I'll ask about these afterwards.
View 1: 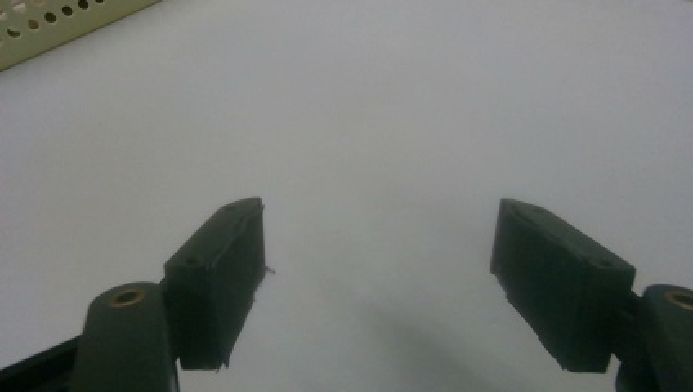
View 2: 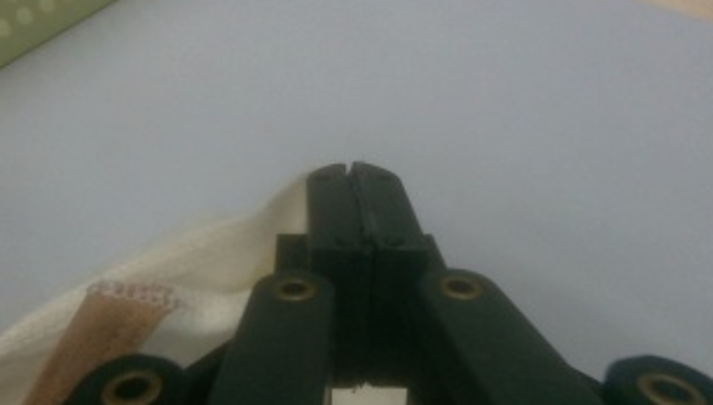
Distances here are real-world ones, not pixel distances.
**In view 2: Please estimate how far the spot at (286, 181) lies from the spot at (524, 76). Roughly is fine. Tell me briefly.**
Close to 5 inches.

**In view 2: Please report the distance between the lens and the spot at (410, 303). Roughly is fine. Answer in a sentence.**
It's about 3 inches away.

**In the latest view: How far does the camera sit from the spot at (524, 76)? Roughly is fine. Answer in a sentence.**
The depth is 11 inches.

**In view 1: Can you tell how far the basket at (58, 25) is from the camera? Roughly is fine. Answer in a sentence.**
Its depth is about 12 inches.

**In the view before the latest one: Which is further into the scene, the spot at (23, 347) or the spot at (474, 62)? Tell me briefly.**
The spot at (474, 62).

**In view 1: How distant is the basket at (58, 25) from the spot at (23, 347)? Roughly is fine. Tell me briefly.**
roughly 12 inches

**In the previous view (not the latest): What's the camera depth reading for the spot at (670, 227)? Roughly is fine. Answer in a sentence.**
It's roughly 6 inches from the lens.

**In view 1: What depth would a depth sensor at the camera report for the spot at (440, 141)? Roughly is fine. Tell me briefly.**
Maybe 8 inches.

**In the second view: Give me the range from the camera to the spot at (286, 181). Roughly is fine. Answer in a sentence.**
Its depth is about 9 inches.

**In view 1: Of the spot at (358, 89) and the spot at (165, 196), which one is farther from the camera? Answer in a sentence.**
The spot at (358, 89) is the farther one.

